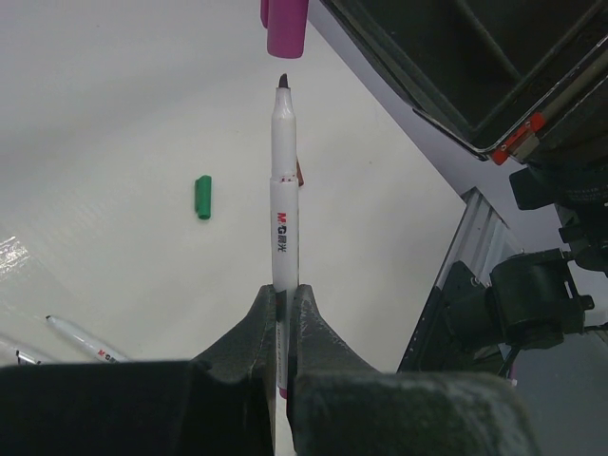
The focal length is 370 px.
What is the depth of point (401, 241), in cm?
48.0
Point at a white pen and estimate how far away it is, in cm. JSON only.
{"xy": [283, 180], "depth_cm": 12.3}
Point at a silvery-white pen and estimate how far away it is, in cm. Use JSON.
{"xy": [15, 351], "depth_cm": 21.3}
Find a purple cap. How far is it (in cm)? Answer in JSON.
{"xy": [288, 14], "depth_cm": 10.4}
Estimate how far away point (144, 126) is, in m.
0.336
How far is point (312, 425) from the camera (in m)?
0.032
